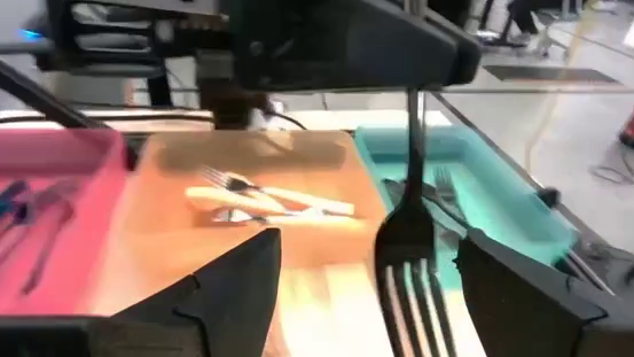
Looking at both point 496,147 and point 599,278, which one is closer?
point 599,278

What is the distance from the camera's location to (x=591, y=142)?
2702 millimetres

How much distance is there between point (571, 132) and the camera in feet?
9.285

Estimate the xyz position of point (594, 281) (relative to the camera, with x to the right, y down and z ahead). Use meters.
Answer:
(0.304, 0.113, 0.387)

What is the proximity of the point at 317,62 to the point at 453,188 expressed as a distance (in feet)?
1.462

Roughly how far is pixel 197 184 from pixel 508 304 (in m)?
0.450

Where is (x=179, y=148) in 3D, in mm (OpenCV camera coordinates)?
(-175, -38, 484)

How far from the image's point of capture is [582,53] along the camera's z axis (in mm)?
4408

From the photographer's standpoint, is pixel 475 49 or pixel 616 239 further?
pixel 616 239

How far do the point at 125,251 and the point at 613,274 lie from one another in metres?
0.958

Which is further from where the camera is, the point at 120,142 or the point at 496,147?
the point at 496,147

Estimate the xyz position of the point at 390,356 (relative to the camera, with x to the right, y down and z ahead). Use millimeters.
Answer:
(65, 157, 321)

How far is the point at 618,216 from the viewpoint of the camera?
77.86 inches

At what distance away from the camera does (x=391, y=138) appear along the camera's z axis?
0.559 m

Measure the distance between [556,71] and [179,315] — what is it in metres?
4.892

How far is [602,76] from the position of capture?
3.928 meters

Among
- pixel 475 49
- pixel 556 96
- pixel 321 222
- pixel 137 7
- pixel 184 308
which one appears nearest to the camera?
pixel 184 308

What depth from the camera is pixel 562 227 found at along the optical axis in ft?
1.246

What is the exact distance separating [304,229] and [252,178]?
17.5 centimetres

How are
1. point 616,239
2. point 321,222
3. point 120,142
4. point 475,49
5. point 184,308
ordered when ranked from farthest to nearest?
point 616,239 > point 120,142 > point 321,222 > point 475,49 > point 184,308

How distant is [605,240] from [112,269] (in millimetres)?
2205

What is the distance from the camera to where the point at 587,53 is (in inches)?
173.95

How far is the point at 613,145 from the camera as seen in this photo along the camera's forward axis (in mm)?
2693
